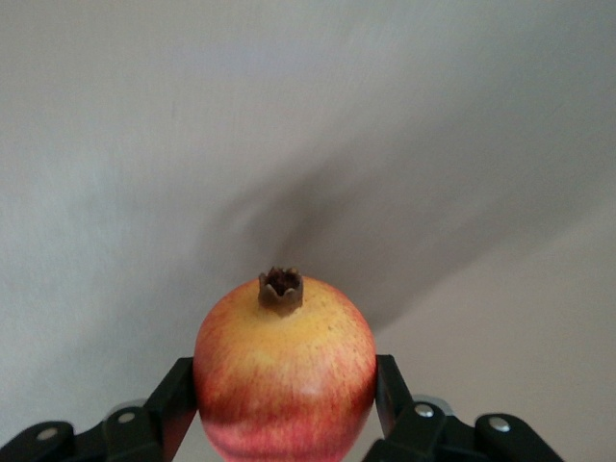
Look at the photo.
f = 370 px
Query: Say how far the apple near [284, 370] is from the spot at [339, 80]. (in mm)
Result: approx 125 mm
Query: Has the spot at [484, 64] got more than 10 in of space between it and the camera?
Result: no
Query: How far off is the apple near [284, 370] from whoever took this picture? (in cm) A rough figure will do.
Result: Maybe 11 cm.
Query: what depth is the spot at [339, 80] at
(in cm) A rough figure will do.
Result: Approximately 17 cm.
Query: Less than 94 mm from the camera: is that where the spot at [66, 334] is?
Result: no
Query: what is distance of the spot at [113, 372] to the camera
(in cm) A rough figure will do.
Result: The spot at [113, 372] sits about 22 cm away.
